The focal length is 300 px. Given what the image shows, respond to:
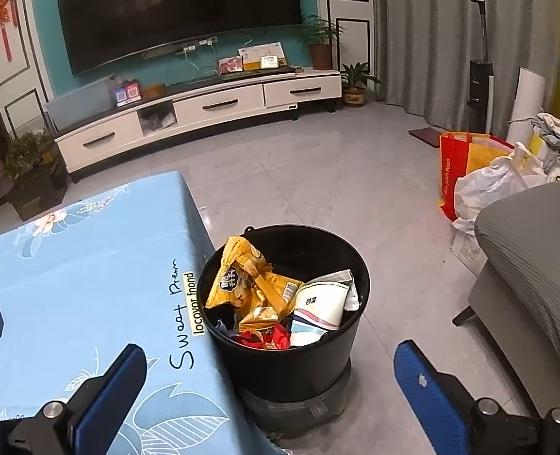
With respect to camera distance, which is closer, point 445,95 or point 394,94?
point 445,95

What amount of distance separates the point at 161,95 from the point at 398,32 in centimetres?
188.8

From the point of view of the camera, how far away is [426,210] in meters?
1.17

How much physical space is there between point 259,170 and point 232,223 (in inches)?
17.58

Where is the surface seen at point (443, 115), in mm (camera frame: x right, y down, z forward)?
(1220, -877, 1902)

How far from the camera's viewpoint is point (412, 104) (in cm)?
217.7

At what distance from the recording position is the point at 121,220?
52.9 centimetres

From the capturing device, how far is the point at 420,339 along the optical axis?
28.33 inches

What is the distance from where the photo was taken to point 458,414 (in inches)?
2.27

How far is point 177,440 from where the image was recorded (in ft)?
0.74

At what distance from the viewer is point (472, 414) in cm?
5.6

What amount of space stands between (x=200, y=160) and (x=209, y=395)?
159.0 centimetres

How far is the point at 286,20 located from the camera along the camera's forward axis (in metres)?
1.83

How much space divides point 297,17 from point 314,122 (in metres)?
0.87

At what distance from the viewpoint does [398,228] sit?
3.591ft

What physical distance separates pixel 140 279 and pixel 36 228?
0.43 meters

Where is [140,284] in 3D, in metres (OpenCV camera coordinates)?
(-0.202, 0.080, 0.395)

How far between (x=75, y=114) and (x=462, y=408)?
7.258 feet

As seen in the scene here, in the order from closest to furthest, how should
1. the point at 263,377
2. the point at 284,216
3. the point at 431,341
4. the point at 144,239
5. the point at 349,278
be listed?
the point at 263,377 → the point at 349,278 → the point at 144,239 → the point at 431,341 → the point at 284,216

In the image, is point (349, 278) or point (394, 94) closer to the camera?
point (349, 278)

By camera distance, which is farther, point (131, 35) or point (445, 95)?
point (445, 95)

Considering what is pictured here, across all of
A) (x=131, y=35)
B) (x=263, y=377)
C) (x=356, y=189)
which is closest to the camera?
(x=263, y=377)

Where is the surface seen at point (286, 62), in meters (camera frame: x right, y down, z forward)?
(0.051, -1.255, 2.024)
